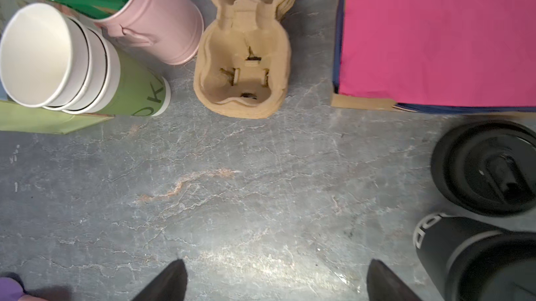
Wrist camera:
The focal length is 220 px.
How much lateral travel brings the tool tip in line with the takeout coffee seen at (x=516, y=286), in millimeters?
149mm right
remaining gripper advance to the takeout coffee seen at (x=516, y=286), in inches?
0.9in
